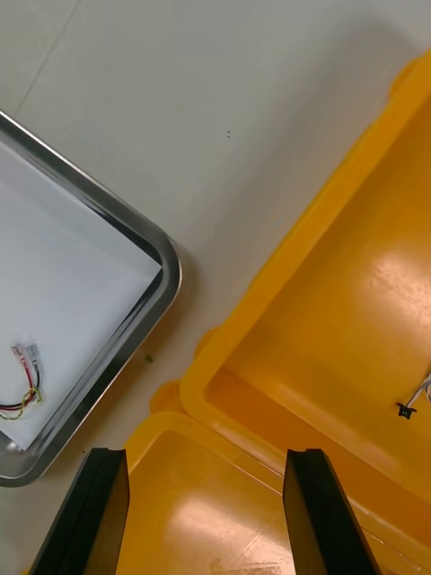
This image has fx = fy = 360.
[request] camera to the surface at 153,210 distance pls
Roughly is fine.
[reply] 279 mm.
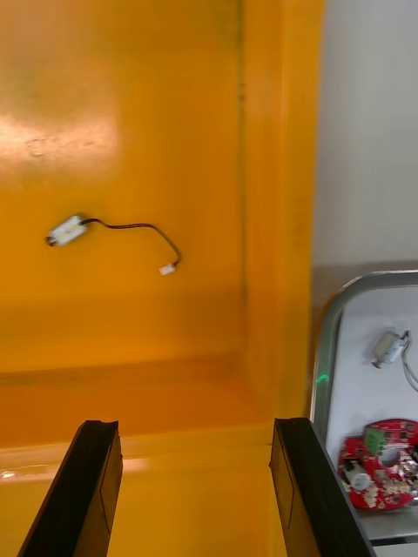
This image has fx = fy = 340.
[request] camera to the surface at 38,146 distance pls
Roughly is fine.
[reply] 199 mm.
